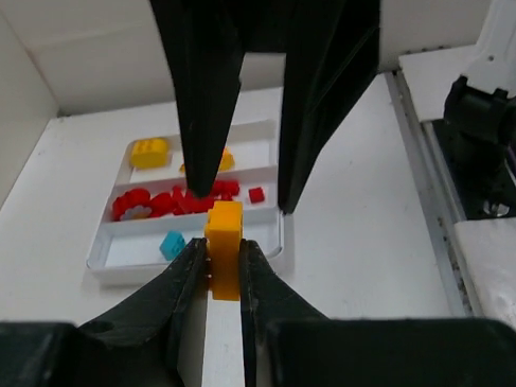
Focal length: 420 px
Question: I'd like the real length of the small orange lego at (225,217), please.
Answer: Measured along its longest side, the small orange lego at (225,217) is about 33 mm.

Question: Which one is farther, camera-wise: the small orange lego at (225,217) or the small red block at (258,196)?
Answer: Of the small orange lego at (225,217) and the small red block at (258,196), the one sitting further away is the small red block.

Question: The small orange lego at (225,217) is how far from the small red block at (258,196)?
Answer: The 3D distance between the small red block at (258,196) and the small orange lego at (225,217) comes to 482 mm.

